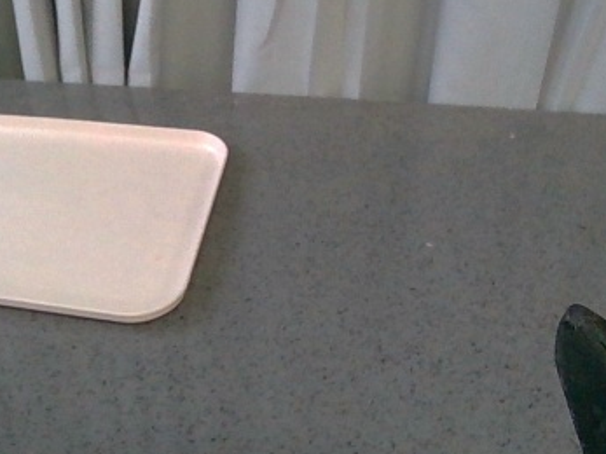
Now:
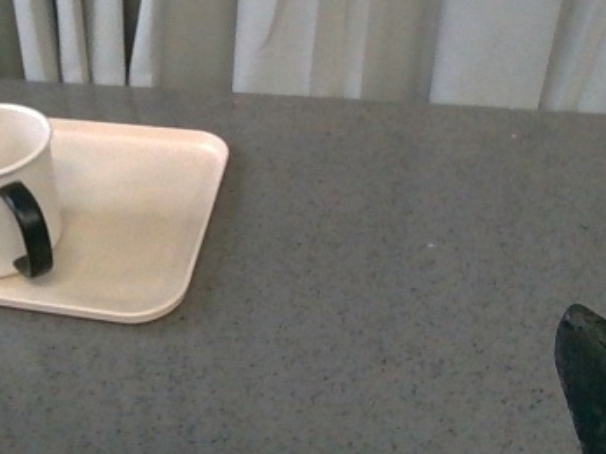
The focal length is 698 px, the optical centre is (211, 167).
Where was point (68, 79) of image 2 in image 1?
[67, 79]
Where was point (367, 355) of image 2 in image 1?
[366, 354]
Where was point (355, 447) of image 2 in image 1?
[354, 446]
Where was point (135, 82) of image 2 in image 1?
[134, 82]
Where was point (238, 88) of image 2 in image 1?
[237, 88]
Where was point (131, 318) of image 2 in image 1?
[130, 318]
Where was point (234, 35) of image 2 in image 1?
[233, 36]
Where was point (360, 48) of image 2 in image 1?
[359, 48]
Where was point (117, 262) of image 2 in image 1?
[117, 262]
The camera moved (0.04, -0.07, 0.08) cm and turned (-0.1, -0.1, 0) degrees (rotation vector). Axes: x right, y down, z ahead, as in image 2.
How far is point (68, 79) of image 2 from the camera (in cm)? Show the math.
Same point in image 1: (67, 79)
Lens distortion: small
Without the rotation = (67, 79) rotated by (0.1, 0.1, 0) degrees = (68, 78)
Disparity in y = 78 - 79 = -1 px, too small to triangulate
Depth ~ 72.5 cm
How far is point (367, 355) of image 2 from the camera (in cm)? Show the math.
Same point in image 1: (366, 354)
Lens distortion: small
Without the rotation = (366, 354) rotated by (0.1, 0.1, 0) degrees = (367, 353)
Disparity in y = 353 - 355 = -2 px, too small to triangulate
Depth ~ 40.0 cm
